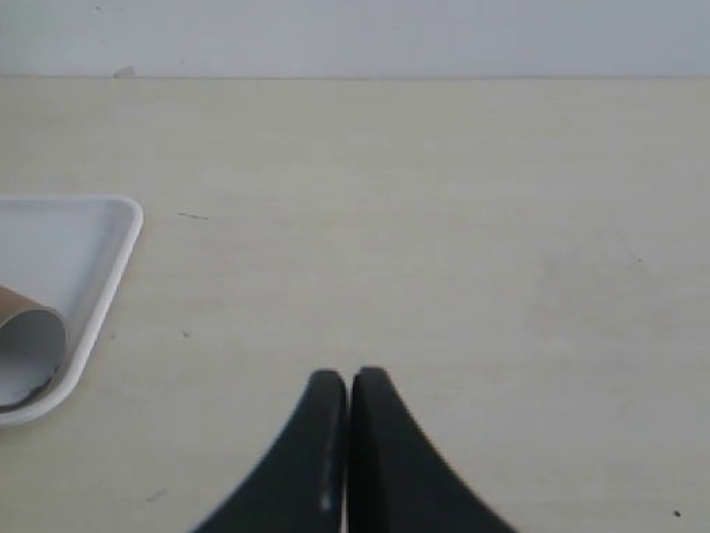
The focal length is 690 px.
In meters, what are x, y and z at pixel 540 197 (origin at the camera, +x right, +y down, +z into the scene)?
(0.131, -0.049, 0.488)

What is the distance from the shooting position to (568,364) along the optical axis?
361 millimetres

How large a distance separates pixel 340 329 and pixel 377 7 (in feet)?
1.16

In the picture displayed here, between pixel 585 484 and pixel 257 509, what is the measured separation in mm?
264

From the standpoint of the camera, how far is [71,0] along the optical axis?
62.2 cm

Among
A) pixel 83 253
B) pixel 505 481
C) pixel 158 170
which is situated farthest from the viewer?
pixel 158 170

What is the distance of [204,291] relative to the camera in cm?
41.1

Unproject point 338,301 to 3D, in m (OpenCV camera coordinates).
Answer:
(-0.010, 0.020, 0.402)

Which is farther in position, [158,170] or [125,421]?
[158,170]

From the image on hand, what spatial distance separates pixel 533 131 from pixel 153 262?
0.32 meters

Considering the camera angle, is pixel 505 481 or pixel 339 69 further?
pixel 339 69

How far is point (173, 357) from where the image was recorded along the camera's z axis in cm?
36.9

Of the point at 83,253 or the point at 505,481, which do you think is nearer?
the point at 505,481

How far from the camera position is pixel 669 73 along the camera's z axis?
64.2cm

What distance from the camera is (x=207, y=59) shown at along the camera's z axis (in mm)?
652

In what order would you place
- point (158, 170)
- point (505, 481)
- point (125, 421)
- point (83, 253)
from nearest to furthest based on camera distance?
point (505, 481), point (125, 421), point (83, 253), point (158, 170)

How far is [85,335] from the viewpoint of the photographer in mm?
374

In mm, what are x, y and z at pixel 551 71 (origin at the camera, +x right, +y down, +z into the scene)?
(185, -183, 645)

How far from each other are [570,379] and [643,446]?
1.82 inches

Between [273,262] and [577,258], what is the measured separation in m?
0.19

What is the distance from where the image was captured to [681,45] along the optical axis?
624 mm

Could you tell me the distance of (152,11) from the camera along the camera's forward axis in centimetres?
62.5

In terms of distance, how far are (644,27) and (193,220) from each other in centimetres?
43.6
